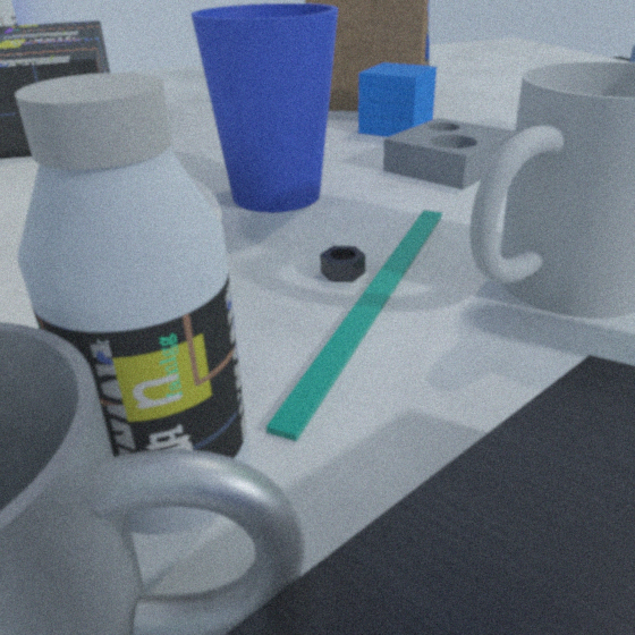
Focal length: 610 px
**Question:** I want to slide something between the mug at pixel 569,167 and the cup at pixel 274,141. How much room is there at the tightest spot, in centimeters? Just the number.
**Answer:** 11.3

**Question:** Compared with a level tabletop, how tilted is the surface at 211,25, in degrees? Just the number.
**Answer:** 83

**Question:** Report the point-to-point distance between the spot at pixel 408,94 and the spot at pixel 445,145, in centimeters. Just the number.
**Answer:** 7.4

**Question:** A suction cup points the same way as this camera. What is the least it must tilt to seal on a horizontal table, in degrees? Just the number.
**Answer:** 58

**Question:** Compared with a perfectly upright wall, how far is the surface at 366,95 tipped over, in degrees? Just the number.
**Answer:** 0

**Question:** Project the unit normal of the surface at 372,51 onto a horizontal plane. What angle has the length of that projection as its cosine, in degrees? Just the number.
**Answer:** 0

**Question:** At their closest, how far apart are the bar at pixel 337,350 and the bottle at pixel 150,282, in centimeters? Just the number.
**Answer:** 0.8

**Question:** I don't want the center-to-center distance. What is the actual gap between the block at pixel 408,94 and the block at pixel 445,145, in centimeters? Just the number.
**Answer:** 2.5

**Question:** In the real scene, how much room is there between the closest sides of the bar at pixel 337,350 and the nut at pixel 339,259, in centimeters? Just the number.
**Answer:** 0.7

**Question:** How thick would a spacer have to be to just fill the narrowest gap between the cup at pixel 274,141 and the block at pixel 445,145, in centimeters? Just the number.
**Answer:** 5.4

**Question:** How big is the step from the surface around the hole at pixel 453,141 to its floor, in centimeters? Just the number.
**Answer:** 0.8

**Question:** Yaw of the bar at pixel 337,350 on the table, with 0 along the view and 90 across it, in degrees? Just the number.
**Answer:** 24

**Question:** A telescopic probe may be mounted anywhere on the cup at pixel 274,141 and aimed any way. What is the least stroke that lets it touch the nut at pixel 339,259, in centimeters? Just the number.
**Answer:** 7.2

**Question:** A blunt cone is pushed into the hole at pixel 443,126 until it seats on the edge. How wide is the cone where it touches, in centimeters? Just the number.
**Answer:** 2.3

